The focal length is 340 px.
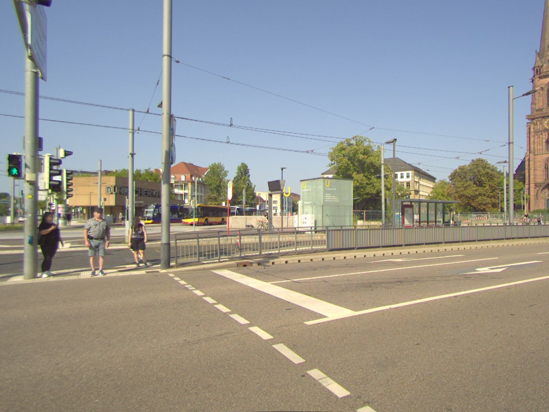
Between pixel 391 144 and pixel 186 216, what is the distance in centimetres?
3792

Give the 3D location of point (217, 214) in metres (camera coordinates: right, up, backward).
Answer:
(-9.01, -1.32, -54.93)

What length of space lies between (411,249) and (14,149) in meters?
13.9

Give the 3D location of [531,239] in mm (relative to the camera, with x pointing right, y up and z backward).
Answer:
(15453, -1919, -19384)

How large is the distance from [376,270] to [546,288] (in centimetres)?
356

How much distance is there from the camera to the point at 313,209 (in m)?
26.7

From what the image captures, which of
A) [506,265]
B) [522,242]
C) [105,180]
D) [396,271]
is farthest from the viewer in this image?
[105,180]

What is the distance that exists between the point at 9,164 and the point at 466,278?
36.2 feet

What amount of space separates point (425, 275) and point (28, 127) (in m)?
10.2

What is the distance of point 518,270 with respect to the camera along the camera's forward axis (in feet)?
27.1

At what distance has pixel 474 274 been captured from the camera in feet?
24.9

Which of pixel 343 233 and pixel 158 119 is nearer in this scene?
pixel 158 119

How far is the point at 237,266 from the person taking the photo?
9.93 metres

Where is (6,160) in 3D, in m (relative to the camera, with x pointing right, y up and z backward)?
(-6.46, 1.05, -8.58)

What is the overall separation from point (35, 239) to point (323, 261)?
7901 millimetres

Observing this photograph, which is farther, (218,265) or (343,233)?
(343,233)

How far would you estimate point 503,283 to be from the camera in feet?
21.7

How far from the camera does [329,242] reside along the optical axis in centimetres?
1300

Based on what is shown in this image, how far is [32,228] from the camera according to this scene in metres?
8.90

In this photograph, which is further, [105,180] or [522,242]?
[105,180]

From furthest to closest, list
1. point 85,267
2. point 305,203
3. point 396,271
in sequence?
point 305,203
point 85,267
point 396,271

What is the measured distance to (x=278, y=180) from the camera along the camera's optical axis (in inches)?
873

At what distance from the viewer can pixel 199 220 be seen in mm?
49166
